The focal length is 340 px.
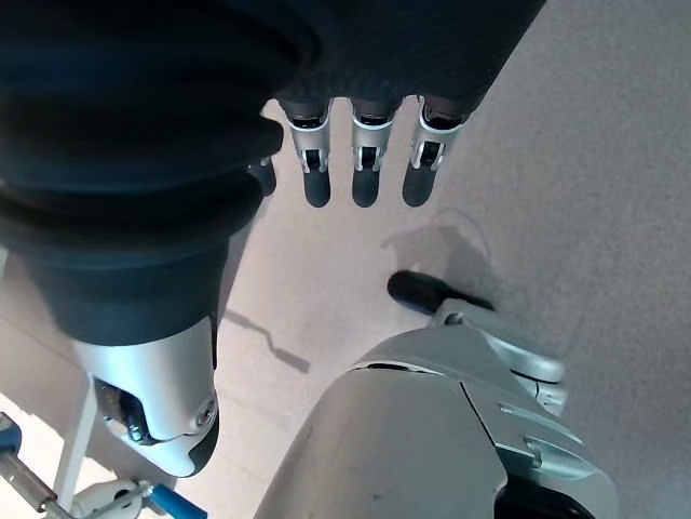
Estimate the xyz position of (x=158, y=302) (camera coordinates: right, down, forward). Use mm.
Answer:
(-41, 6, 83)

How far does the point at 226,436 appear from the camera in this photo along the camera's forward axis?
2.568 ft

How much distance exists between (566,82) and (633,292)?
36.8 cm

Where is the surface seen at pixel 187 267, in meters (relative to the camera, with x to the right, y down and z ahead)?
(-0.034, -0.002, 0.082)

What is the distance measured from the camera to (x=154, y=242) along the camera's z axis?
6.9cm

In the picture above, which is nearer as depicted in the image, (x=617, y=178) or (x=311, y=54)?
(x=311, y=54)

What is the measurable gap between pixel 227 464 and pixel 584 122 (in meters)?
0.972

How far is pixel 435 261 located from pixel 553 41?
420mm

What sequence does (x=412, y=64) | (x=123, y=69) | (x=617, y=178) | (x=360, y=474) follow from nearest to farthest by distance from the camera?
(x=123, y=69), (x=412, y=64), (x=360, y=474), (x=617, y=178)

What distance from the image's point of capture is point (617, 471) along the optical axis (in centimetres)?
57.2

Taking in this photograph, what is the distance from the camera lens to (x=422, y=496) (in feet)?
0.447

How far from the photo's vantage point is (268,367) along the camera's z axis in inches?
29.46

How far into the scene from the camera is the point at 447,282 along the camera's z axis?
64.7cm

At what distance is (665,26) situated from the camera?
539 mm

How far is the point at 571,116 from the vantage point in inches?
23.07

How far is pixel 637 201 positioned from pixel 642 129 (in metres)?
0.116

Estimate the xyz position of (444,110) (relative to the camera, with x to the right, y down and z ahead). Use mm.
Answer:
(41, -59, 123)

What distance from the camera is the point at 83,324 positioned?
0.264 feet

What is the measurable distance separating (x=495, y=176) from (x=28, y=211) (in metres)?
0.685

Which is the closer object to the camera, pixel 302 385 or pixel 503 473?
pixel 503 473

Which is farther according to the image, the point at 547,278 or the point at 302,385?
the point at 302,385

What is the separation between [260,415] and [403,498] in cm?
68.4

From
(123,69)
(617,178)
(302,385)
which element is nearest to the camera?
(123,69)
